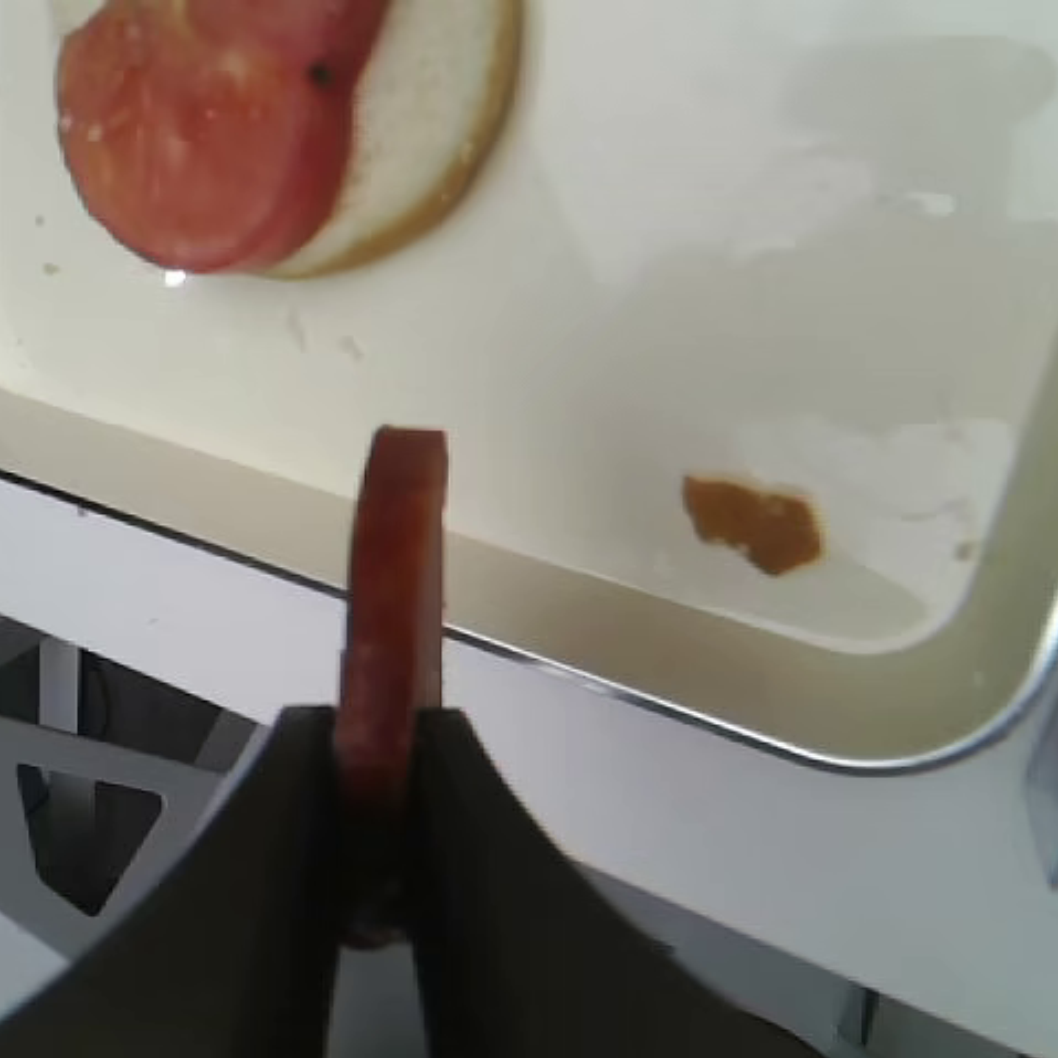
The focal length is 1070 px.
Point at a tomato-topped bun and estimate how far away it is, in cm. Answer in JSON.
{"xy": [429, 113], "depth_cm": 18.9}
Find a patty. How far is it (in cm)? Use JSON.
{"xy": [394, 599], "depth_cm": 10.3}
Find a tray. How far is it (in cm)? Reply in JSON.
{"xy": [902, 741], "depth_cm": 18.2}
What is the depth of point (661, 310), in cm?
19.5
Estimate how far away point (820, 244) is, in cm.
18.1
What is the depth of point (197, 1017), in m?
0.06
